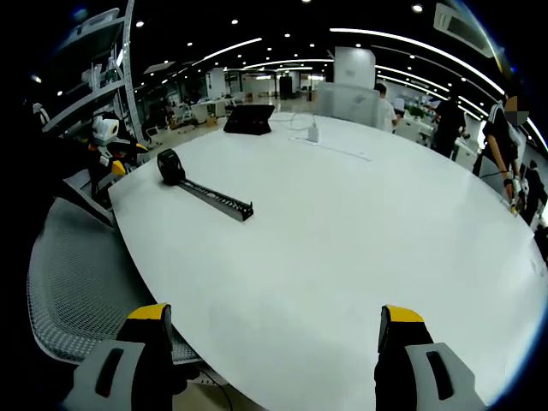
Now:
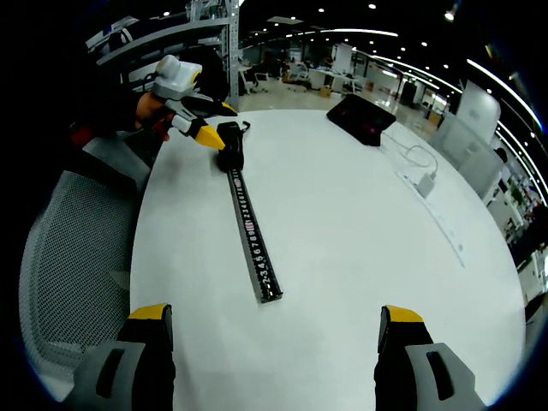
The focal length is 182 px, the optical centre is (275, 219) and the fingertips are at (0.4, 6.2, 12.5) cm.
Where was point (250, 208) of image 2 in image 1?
[212, 196]
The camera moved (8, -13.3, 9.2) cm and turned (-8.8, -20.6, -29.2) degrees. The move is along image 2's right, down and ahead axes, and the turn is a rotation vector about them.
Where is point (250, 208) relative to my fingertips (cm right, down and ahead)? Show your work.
In image 1: (212, 196)
Lens distortion: too large to triangulate
Depth ≈ 26.6 cm
Right of the camera = (x − centre x) × depth ÷ focal length = (250 − 275) × 26.6 ÷ 182 = -3.7 cm
Down from the camera = (y − centre y) × depth ÷ focal length = (208 − 219) × 26.6 ÷ 182 = -1.6 cm
Offset = (right, down, depth) − fingertips = (-3.7, -1.6, 26.6) − (0.4, 6.2, 12.5) = (-4.1, -7.8, 14.1) cm
Is that point where the fingertips would close? no
